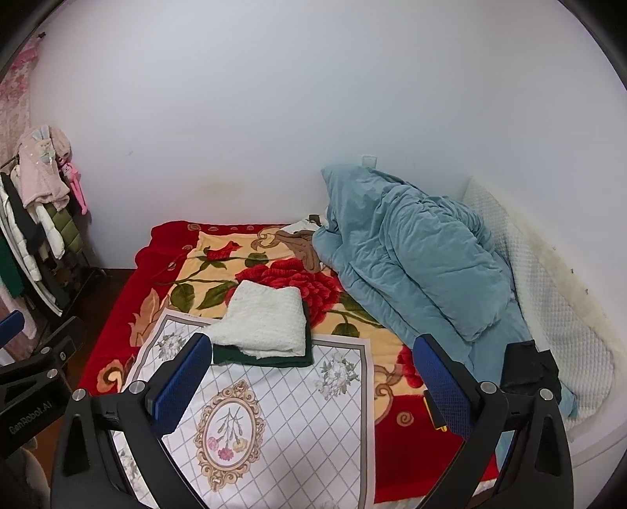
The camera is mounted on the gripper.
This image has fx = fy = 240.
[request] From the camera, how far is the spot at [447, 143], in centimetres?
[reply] 109.7 centimetres
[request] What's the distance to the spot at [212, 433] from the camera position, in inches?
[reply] 22.0 inches
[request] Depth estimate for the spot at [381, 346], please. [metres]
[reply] 0.842 metres
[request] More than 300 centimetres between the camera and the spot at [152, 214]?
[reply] no
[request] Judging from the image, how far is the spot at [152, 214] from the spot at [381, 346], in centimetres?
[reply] 154.4 centimetres
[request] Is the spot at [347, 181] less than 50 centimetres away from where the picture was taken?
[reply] no
